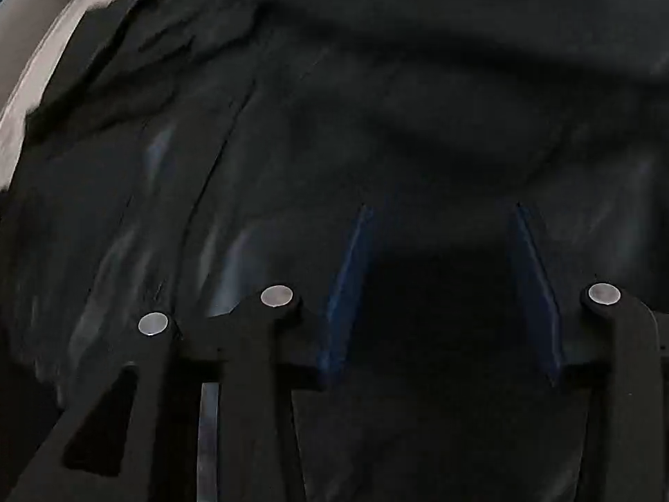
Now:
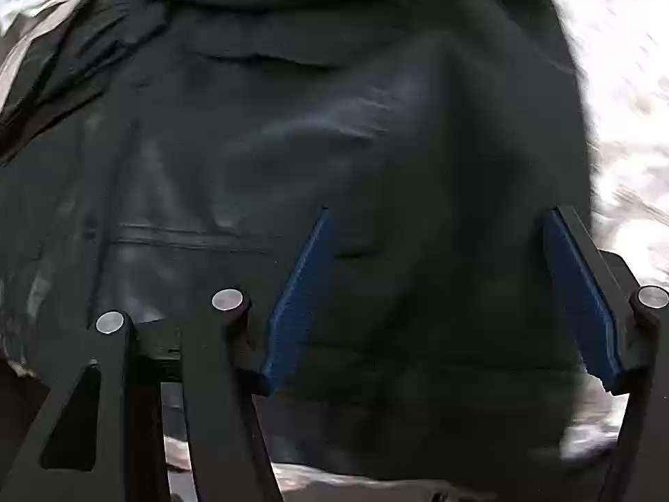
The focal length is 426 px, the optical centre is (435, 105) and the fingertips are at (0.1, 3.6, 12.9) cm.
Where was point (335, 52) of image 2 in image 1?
[493, 140]
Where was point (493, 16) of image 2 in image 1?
out of view
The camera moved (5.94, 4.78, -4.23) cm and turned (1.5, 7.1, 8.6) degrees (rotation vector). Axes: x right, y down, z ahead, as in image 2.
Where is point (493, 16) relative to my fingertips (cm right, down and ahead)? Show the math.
Match in image 1: out of view, so can't triangulate
Depth: about 18.7 cm
Right of the camera = (x - centre x) * depth / focal length = (493 - 435) * 18.7 / 426 = 2.5 cm
Down from the camera = (y - centre y) * depth / focal length = (16 - 105) * 18.7 / 426 = -3.9 cm
From the fingertips = (right, down, depth) - fingertips = (2.5, -3.9, 18.7) - (0.1, 3.6, 12.9) = (2.4, -7.5, 5.8) cm
Would closing now pinch that exact spot? no
